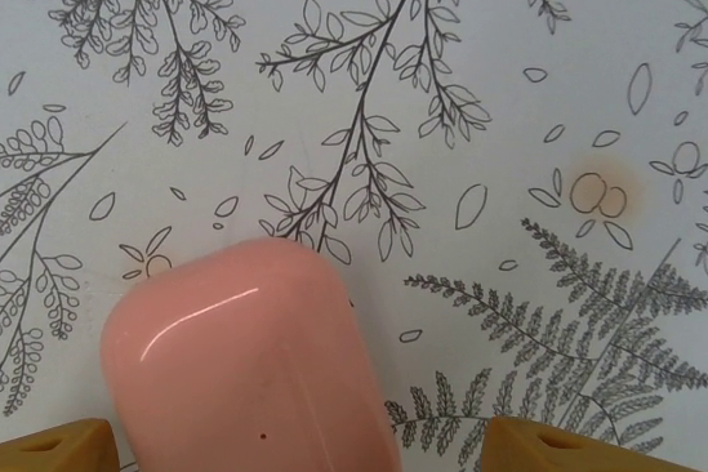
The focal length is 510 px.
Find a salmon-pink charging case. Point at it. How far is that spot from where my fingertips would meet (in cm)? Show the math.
Where the fingertips would meet: at (299, 443), depth ≈ 9.4 cm
Salmon-pink charging case: at (250, 401), depth ≈ 8.5 cm
Forward = object depth - fingertip depth = 8.5 - 9.4 = -0.9 cm
Right of the fingertips ≈ -0.8 cm
Down from the fingertips ≈ -1.0 cm
Straight-line distance = sqrt(forward^2 + right^2 + down^2) = sqrt((-0.9)^2 + (-0.8)^2 + (-1.0)^2) = 1.6 cm
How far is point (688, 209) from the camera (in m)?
0.112
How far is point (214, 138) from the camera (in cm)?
9.8
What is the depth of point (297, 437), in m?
0.087
